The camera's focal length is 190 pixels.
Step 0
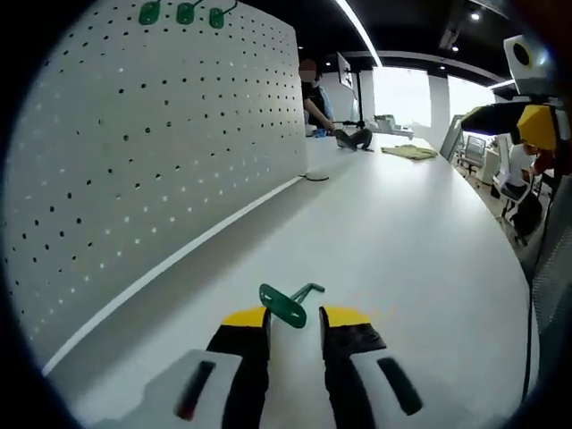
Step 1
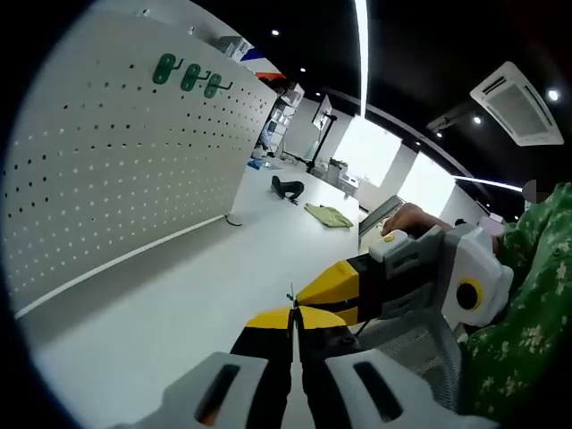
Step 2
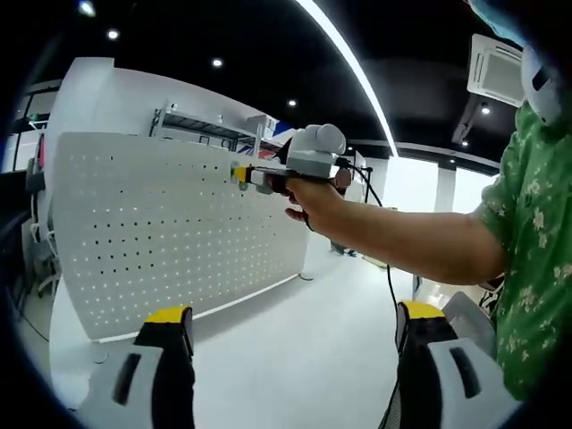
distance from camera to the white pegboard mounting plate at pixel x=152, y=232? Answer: 25.6 cm
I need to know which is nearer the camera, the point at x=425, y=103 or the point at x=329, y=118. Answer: the point at x=425, y=103
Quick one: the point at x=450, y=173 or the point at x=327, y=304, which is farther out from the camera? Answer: the point at x=450, y=173
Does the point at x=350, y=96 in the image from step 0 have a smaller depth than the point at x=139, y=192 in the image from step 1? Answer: no
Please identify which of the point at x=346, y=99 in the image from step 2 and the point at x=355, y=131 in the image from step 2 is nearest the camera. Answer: the point at x=346, y=99 in the image from step 2
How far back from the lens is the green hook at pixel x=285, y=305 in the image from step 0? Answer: 12.0 cm
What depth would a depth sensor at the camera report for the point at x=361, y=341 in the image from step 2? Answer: 34.5 cm
